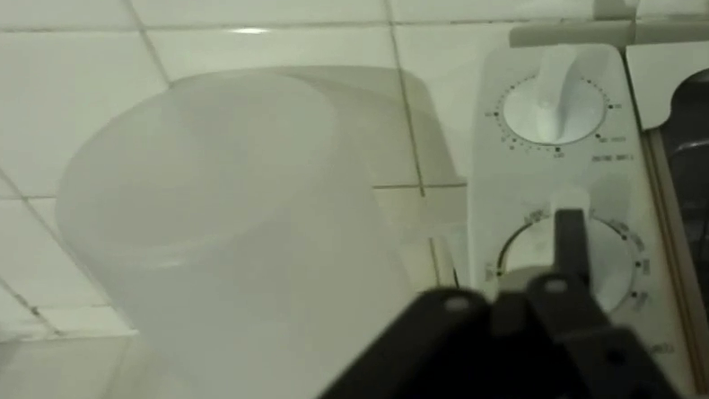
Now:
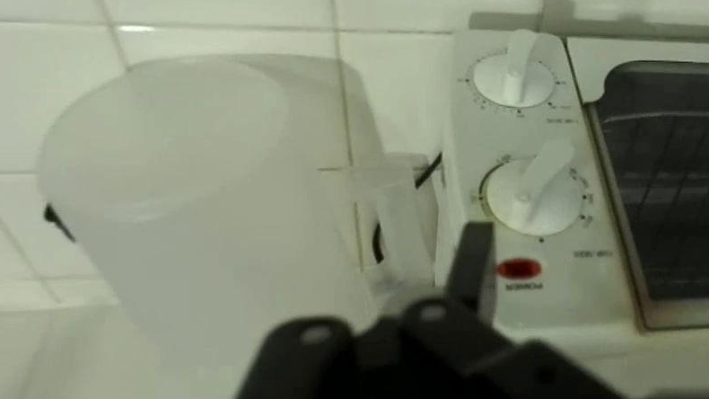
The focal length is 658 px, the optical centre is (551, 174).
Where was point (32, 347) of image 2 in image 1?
[105, 376]
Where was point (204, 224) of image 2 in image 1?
[237, 270]
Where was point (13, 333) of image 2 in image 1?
[89, 361]
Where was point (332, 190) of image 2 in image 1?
[401, 214]
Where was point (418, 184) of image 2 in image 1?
hidden
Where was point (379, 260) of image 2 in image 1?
hidden
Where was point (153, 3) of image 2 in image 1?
[187, 10]
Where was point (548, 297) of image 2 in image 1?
out of view
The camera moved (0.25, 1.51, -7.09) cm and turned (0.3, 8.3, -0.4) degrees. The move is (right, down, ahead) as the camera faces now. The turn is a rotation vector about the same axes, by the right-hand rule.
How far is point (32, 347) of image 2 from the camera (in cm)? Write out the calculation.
In image 1: (105, 376)
Lens distortion: small
With the camera's turn undone = (105, 376) rotated by (-0.3, -8.3, 0.4) degrees = (-53, 401)
Parallax in x = -53 − 32 = -85 px
Pixels from centre = -53 − 551 = -604 px
Depth = (focal length × move right − pixels from centre × move ahead) / parallax = (658 × 0.25 − (-604) × (-7.09)) / (-85) = (164.5 − 4282.36) / (-85) = -4117.86 / (-85) = 48.4 cm
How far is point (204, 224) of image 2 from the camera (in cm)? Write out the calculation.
In image 1: (237, 270)
Lens distortion: small
With the camera's turn undone = (237, 270) rotated by (-0.3, -8.3, 0.4) degrees = (109, 279)
Parallax in x = 109 − 204 = -95 px
Pixels from centre = 109 − 551 = -442 px
Depth = (focal length × move right − pixels from centre × move ahead) / parallax = (658 × 0.25 − (-442) × (-7.09)) / (-95) = (164.5 − 3133.78) / (-95) = -2969.28 / (-95) = 31.3 cm
